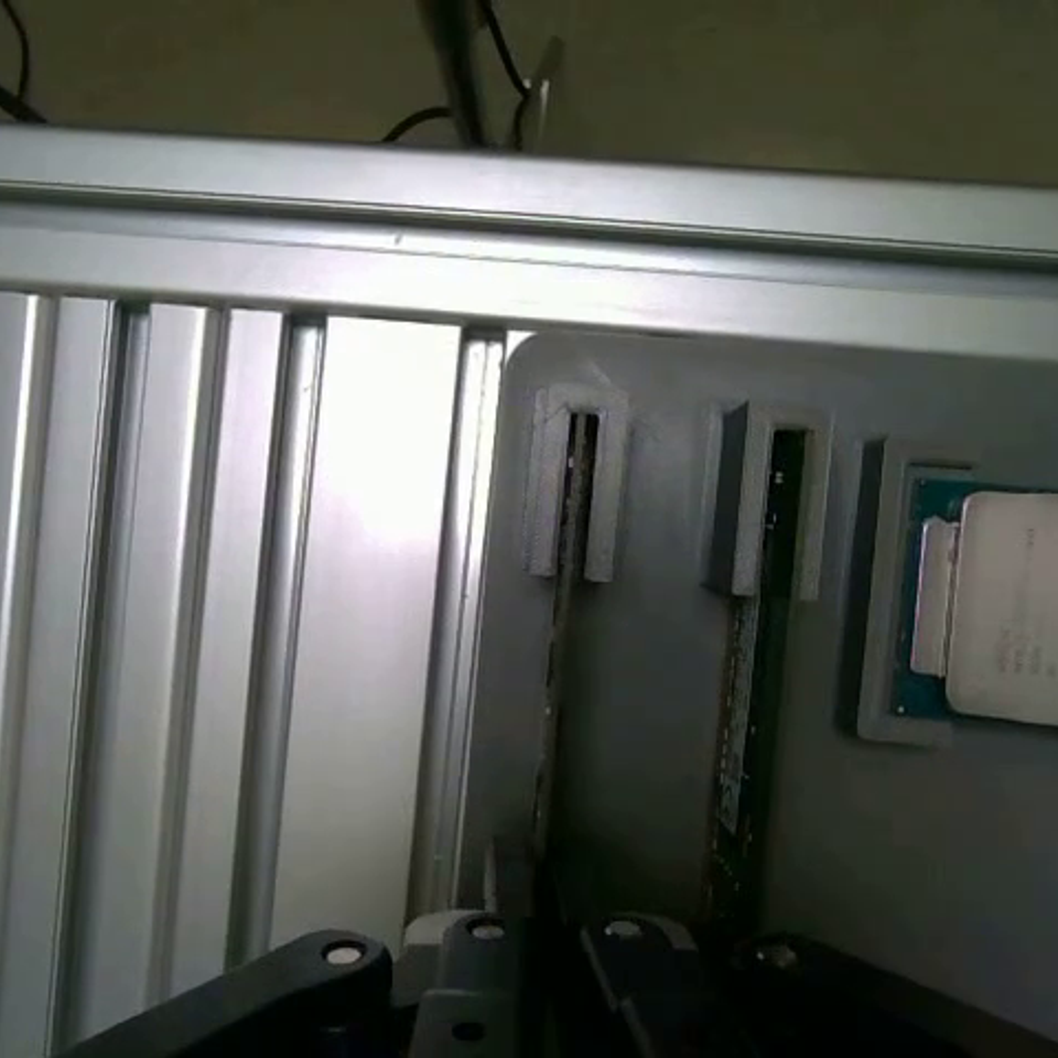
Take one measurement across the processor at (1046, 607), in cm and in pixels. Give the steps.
True span ≈ 4.2 cm
Edge pixels: (1038, 724), (1054, 493)
Span in the image = √((1054 − 1038)² + (724 − 493)²) = 232 px
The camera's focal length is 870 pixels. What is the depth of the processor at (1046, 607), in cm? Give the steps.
Distance from the camera = focal length × true span ÷ span in the image = 870 × 4.2 ÷ 232 = 15.8 cm
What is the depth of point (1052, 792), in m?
0.169
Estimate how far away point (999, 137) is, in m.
0.997
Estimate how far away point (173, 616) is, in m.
0.190
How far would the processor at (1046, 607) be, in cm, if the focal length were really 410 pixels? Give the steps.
Distance from the camera = focal length × true span ÷ span in the image = 410 × 4.2 ÷ 232 = 7.4 cm
